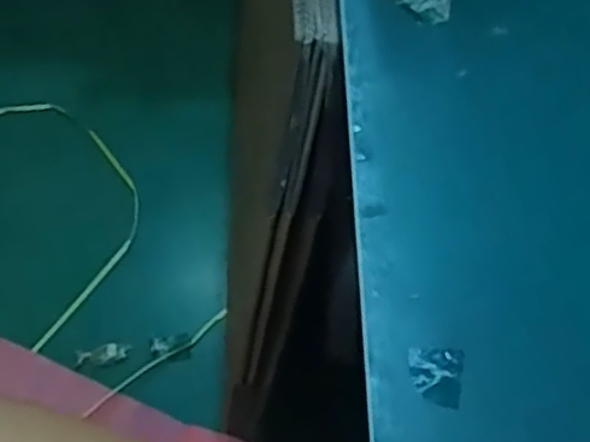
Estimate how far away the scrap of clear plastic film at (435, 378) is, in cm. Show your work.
Opposite edges: (436, 348), (436, 405)
True span ~ 2.6 cm
Span in pixels = 405 - 348 = 57 px
Focal length ~ 780 px
Distance = focal length * true span / span in pixels = 780 * 2.6 / 57 = 35.6 cm
